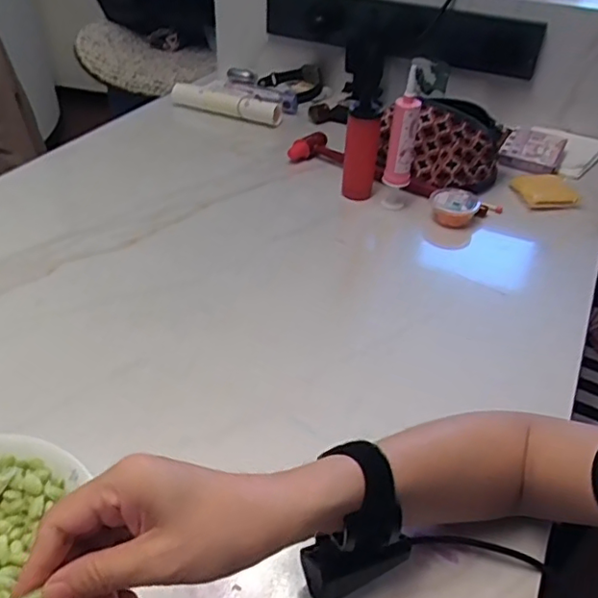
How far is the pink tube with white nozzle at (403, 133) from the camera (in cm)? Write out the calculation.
Edge pixels: (415, 64), (394, 187)
Actual span ≈ 15.6 cm
Span in the image = √((415 − 394)² + (187 − 64)²) = 125 px
Focal length ≈ 590 px
Depth = focal length × actual span / span in the image = 590 × 15.6 / 125 = 73.6 cm
